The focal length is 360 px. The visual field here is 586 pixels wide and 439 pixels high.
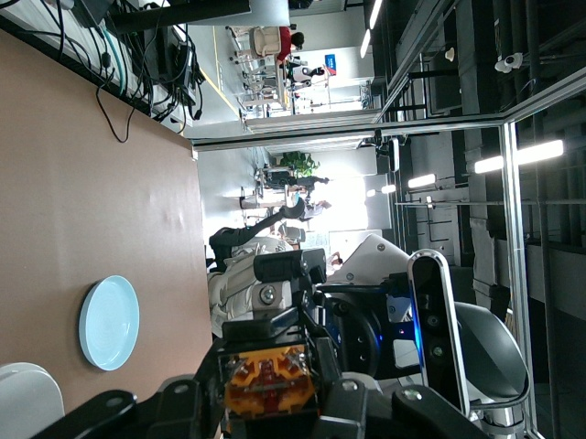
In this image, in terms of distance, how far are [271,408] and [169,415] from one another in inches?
1.90

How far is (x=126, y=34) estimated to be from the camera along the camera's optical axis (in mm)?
894

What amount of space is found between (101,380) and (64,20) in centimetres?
70.5

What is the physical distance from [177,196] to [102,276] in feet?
1.659

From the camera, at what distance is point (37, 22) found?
0.614 metres

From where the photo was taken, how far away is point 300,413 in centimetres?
13.5

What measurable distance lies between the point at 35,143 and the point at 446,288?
0.655 metres

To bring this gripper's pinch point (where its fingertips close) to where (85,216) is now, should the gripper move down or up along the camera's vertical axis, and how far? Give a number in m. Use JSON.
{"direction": "up", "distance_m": 0.076}

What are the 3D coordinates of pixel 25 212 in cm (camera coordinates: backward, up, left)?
(-54.6, 1.7, 42.0)

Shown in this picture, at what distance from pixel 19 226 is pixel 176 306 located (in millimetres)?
622

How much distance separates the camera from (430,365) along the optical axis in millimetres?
222

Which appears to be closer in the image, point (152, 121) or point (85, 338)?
point (85, 338)

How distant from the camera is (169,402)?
108 millimetres

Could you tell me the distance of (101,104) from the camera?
78.0cm

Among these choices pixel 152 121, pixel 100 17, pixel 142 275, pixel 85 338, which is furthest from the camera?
pixel 152 121

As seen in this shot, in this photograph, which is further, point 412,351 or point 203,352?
point 203,352

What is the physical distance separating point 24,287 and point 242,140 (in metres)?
0.954

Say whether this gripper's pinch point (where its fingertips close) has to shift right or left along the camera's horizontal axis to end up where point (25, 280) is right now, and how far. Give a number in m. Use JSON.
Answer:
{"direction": "left", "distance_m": 0.401}

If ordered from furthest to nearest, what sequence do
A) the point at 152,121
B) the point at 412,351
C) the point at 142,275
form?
the point at 152,121 > the point at 142,275 > the point at 412,351

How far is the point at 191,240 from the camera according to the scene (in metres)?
1.299

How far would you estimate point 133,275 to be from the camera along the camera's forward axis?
0.855 metres

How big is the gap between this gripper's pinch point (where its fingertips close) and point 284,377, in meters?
0.027

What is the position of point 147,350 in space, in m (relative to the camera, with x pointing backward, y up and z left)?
(-0.894, -0.323, 0.375)

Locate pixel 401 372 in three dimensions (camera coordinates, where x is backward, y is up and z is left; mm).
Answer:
(-252, -107, -75)

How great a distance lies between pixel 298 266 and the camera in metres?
0.209

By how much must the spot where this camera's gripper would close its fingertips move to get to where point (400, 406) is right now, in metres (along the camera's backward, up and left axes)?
(0.061, 0.008, -0.041)

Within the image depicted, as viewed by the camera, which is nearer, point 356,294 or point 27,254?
point 356,294
